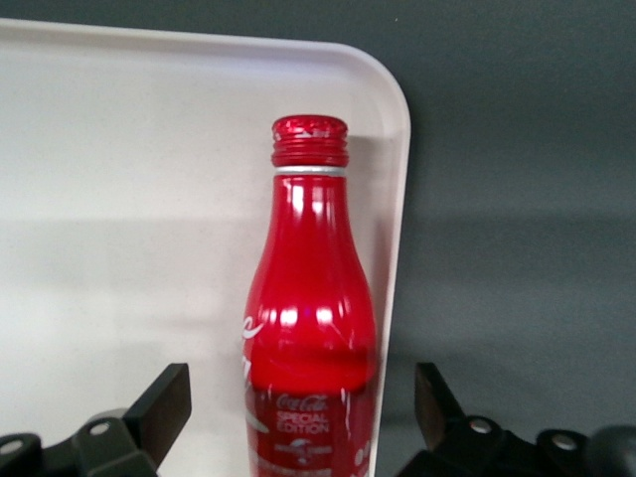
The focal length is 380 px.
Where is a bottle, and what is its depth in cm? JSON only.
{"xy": [310, 347], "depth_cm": 13.1}
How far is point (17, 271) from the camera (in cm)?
17.6
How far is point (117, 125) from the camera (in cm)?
16.8
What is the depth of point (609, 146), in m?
0.167
